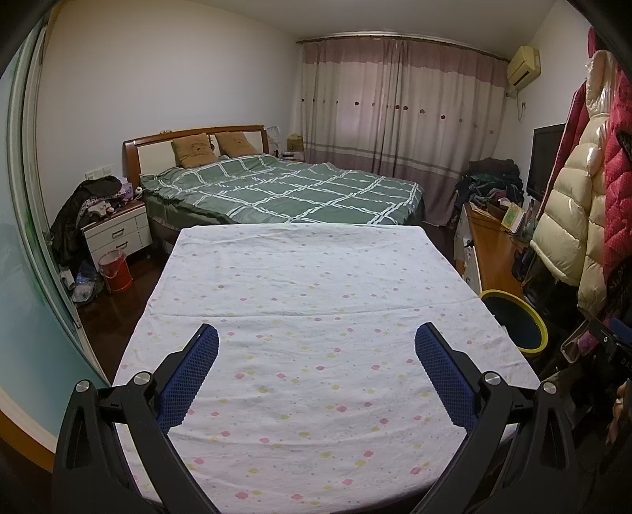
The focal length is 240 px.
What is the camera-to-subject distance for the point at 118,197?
1374mm

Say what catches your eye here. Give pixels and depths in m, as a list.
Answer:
- flower-print tablecloth (316,284): 0.426 m
- nightstand (116,233): 1.387 m
- green-quilted bed (284,189): 1.642 m

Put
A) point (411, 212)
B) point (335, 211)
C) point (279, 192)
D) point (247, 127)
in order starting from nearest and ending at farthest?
point (335, 211), point (411, 212), point (279, 192), point (247, 127)

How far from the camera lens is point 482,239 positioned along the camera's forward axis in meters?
1.168

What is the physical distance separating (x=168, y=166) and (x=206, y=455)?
242.6 cm

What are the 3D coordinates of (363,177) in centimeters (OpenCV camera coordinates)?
(46.9, -77.4, 214.8)

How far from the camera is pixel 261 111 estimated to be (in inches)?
109.79

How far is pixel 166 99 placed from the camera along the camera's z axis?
164.9 centimetres

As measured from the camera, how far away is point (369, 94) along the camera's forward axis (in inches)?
103.67

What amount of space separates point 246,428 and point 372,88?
3.514 metres

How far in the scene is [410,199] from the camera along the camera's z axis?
1.641m

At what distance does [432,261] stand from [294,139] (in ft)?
11.382

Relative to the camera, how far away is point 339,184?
1880 millimetres

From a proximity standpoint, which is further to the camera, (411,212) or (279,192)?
(279,192)

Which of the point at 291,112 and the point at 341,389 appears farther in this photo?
the point at 291,112

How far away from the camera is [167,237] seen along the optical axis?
5.146 ft

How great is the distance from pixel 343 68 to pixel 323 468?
379.0 centimetres

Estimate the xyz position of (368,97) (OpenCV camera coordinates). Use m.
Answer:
(0.734, -2.173, 2.660)
